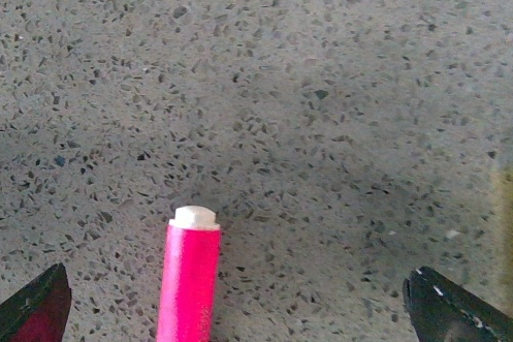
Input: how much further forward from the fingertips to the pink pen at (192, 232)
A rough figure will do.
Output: Depth-wise, along the approach, the pink pen at (192, 232) lies in front of the fingers by 21 mm.
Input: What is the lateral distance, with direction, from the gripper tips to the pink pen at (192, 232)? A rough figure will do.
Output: The lateral shift required before the jaws line up with the pink pen at (192, 232) is 9 mm to the left.
